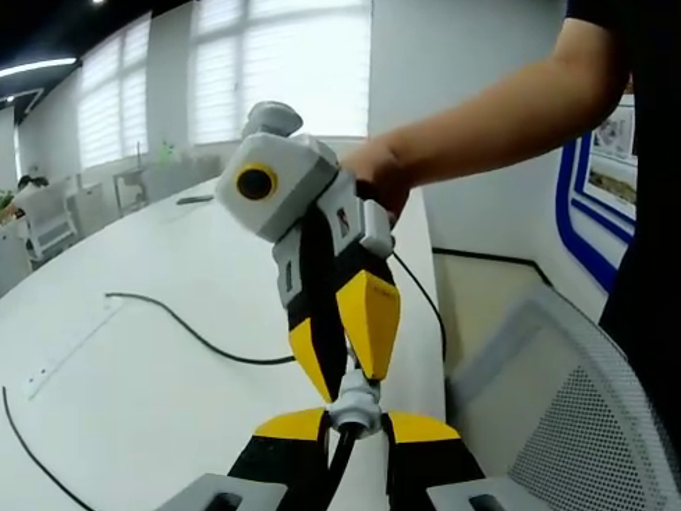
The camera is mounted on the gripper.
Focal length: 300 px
The estimated depth of the gland at pixel x=354, y=408 from the camera is 106 millimeters.
Taking depth into account, the gland at pixel x=354, y=408 and point x=571, y=169 are 2269 millimeters apart.
The depth of point x=166, y=92 minus the depth of point x=571, y=169 comes out to 918 millimeters.
